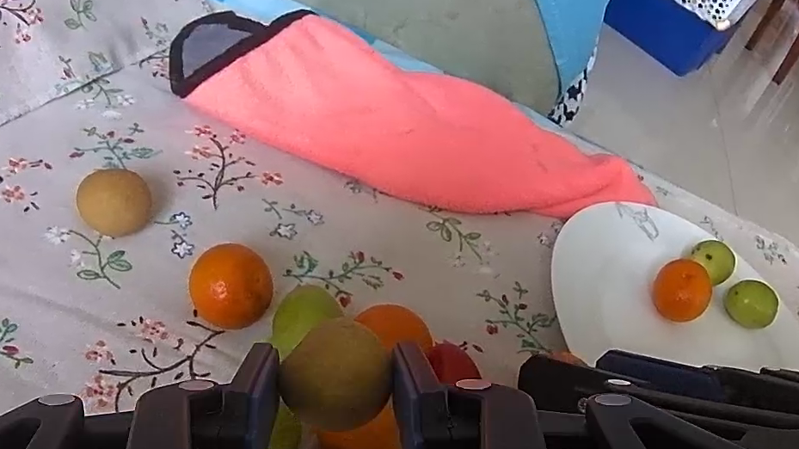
Question: If this photo were printed on thin paper and viewed from the front, which side would the green fruit near <752, 301> be on, left or right?
Answer: right

Question: Turn the picture a quarter turn counterclockwise: would the brown-green fruit near <337, 375> be above or below the green fruit near <752, 301>?
Answer: below

